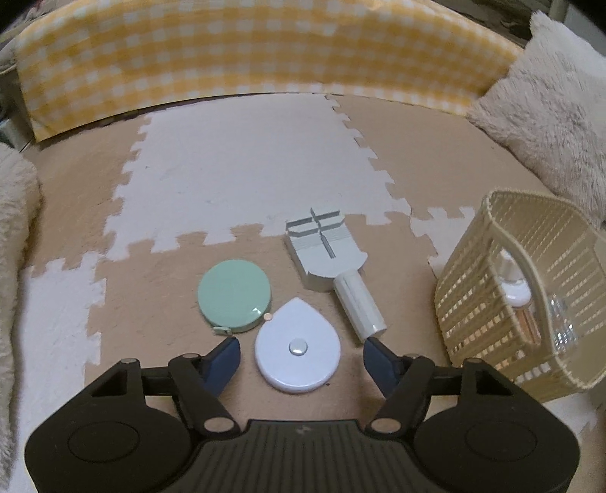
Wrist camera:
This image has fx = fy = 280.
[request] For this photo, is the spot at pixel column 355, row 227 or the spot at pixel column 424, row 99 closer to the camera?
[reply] The spot at pixel column 355, row 227.
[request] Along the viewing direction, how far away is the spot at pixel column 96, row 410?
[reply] Around 2.2 inches.
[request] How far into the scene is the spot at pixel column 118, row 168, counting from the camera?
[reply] Around 10.4 inches.
